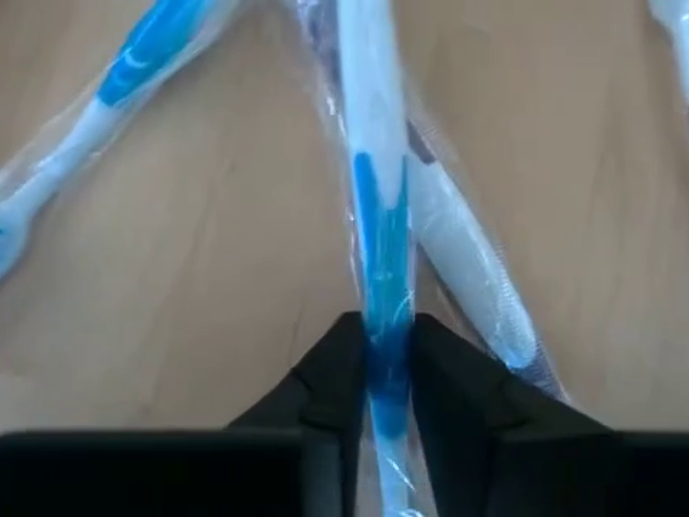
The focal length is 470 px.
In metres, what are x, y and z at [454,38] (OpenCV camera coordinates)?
(0.026, -0.053, 0.111)

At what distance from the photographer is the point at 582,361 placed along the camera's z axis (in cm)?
10.4

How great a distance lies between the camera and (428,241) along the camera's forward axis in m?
0.105

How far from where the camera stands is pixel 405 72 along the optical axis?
0.110 metres

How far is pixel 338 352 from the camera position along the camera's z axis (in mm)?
82

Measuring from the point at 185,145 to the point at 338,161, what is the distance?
0.117 ft

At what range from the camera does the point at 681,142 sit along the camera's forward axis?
0.356 ft

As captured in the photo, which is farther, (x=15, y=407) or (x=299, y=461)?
(x=15, y=407)

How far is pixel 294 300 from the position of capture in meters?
0.105

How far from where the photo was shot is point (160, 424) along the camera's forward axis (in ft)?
0.337

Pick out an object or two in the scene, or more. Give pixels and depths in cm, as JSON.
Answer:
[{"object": "blue-and-white wrapped toothbrush", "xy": [375, 173], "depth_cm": 10.1}]

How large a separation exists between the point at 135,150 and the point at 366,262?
60 millimetres

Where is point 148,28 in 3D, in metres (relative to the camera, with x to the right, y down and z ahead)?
(-0.043, -0.050, 0.100)

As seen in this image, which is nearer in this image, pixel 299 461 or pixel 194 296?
pixel 299 461

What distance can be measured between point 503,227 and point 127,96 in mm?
90

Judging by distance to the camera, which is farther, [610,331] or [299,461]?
[610,331]

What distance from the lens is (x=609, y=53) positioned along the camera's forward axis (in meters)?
0.111

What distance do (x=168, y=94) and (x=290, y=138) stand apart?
31 millimetres
